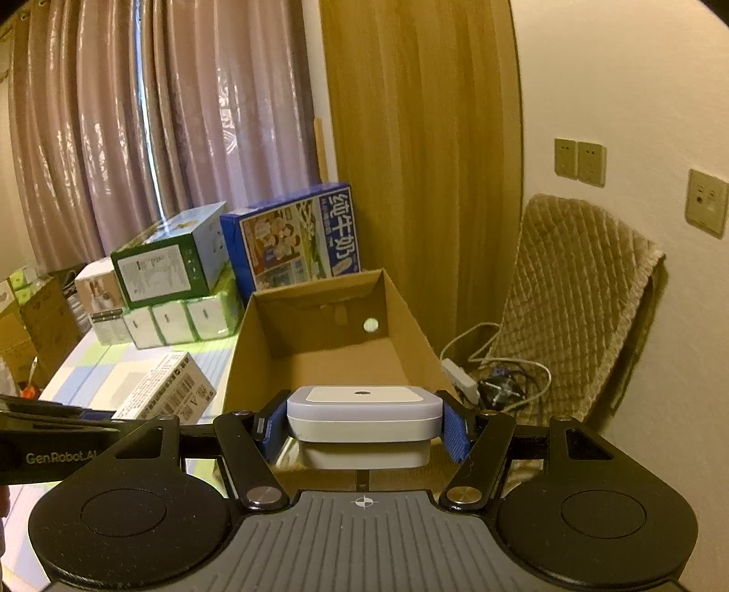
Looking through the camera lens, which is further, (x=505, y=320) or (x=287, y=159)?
(x=287, y=159)

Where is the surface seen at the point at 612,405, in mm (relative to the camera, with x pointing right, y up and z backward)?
(549, -200, -587)

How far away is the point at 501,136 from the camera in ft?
2.48

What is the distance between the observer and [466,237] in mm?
885

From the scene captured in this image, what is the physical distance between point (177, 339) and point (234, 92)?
1220 millimetres

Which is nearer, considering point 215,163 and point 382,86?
point 382,86

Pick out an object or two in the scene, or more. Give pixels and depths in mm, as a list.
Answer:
- carton [166, 391]: 178 mm
- white square charger [363, 412]: 110 mm
- cardboard box [410, 318]: 407 mm
- quilted chair [574, 296]: 624 mm

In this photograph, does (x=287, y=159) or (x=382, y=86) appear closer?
(x=382, y=86)

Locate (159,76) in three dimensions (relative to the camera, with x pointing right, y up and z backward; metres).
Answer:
(-0.949, 1.107, -1.077)

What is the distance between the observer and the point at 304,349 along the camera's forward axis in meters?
0.57

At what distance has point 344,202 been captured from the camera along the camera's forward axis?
2.369 ft

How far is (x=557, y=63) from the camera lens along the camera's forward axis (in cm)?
52.6

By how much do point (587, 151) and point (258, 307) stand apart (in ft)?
2.38

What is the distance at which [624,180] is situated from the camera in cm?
47.4

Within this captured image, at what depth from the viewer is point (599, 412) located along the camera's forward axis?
631 millimetres

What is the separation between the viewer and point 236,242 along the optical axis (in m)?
0.60

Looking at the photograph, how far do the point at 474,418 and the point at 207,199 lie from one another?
65.43 inches

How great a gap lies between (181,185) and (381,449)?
1.67 m
